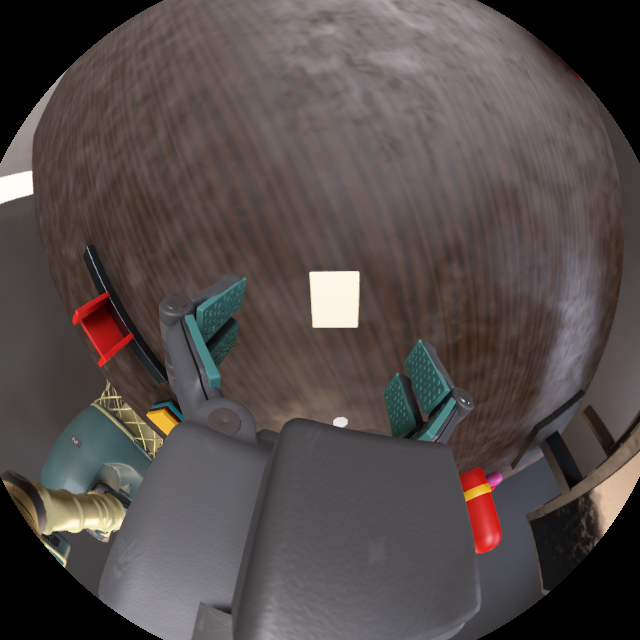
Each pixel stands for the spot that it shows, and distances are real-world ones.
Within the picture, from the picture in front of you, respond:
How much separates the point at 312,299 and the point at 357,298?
4.3 centimetres

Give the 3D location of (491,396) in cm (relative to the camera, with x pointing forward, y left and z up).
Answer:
(25.8, -28.2, -12.6)

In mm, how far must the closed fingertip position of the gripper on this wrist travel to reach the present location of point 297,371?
129

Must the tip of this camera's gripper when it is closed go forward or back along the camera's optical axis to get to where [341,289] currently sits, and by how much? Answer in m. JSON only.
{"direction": "forward", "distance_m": 0.062}

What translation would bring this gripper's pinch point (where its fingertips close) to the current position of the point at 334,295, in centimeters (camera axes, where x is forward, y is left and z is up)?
(6.5, -1.1, 3.8)

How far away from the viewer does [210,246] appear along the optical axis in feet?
0.618

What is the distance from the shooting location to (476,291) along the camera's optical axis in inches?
7.36

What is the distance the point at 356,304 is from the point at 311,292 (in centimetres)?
4.4

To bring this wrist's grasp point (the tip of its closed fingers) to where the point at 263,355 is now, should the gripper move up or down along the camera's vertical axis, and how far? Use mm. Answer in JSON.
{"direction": "down", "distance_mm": 27}

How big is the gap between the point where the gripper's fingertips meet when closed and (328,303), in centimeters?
7.6

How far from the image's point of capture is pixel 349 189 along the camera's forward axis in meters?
0.158

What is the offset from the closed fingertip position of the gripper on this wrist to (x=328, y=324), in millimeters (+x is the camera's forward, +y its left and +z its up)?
(80, -6, 10)

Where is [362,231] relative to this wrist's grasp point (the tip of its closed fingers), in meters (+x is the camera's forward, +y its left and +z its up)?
(0.039, -0.035, 0.092)

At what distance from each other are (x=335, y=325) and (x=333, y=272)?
0.054 metres

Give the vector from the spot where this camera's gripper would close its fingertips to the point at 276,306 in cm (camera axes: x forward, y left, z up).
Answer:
(7.9, 4.6, 2.8)

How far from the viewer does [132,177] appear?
0.147m

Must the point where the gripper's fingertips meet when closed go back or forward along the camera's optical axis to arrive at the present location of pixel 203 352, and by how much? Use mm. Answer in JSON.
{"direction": "back", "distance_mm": 74}

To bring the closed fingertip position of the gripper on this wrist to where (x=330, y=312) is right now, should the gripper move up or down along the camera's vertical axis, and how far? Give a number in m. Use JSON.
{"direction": "up", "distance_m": 0.022}

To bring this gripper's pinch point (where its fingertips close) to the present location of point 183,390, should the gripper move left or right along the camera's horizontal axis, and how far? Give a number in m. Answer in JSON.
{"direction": "left", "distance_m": 0.043}

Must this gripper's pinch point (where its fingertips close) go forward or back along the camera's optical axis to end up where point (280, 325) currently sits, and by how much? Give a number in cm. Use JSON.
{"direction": "forward", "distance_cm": 8.8}
